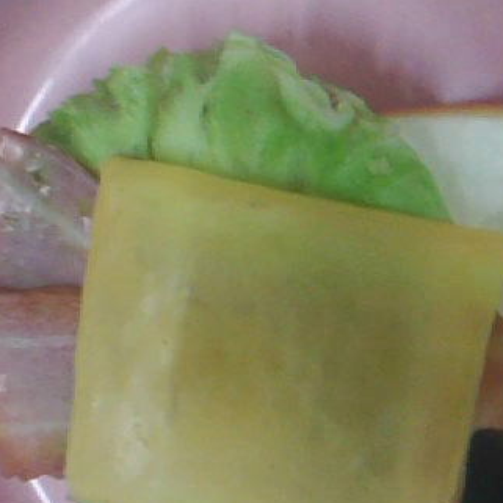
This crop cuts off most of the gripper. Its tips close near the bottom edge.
Getting the TCP in line with the pink plate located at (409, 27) takes 4.5 cm to the right and 6.6 cm up.
Aligning the claw with the cheese slice located at (281, 343) in the gripper's frame takes 1.7 cm to the right and 0.8 cm up.
The horizontal offset in the image from the tool tip to the bacon located at (2, 343) is 4.5 cm to the left.
The axial distance from the jaws to the cheese slice located at (281, 343) is 3.9 cm.
Looking down the gripper's axis, the fingertips are behind the bacon located at (2, 343) by 6.8 cm.
